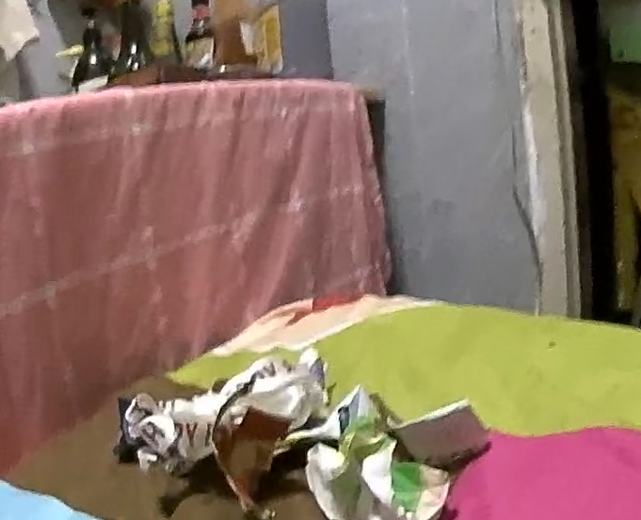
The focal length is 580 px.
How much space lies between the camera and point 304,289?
2.089ft

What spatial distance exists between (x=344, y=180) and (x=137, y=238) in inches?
12.27

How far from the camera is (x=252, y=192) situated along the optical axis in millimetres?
578

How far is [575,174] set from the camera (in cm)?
75.9

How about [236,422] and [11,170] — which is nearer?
[236,422]

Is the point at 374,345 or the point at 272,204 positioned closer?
the point at 374,345

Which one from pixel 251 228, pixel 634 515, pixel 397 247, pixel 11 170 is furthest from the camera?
pixel 397 247

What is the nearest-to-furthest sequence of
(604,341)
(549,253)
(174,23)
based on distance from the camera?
(604,341), (549,253), (174,23)

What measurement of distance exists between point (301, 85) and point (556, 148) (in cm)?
33.9

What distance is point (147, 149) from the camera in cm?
47.3

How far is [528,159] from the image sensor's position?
2.418ft

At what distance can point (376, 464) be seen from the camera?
184 millimetres

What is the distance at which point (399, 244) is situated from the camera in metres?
0.858

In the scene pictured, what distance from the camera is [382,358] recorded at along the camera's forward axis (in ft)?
1.223

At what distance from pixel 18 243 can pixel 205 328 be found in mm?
204

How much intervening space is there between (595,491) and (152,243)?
0.395 metres

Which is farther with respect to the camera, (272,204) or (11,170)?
(272,204)

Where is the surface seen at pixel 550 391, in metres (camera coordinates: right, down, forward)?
(0.120, 0.067, 0.281)

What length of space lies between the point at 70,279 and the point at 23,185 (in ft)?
0.267

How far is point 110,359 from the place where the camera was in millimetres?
446

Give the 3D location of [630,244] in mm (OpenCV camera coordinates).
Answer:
(863, -75, 1483)

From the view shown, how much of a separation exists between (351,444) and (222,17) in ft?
2.393

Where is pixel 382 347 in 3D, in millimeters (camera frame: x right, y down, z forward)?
(42, 60, 390)
